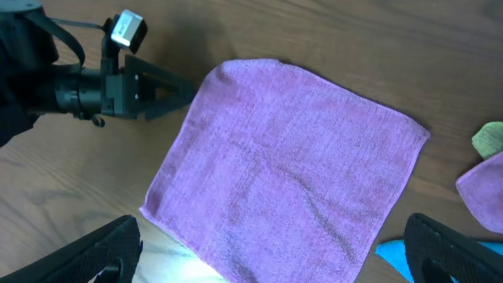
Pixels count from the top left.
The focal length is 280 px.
Operator: On the image's horizontal axis, does the lime-green cloth at x=500, y=135 fall left or right of the purple cloth at x=281, y=180? Answer in JSON.
Robot: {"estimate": "right"}
Operator: Would advancing the gripper 40 centimetres along its pointing direction leave the fingertips short of the point level with the lime-green cloth at x=500, y=135? Answer in JSON.
Robot: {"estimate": false}
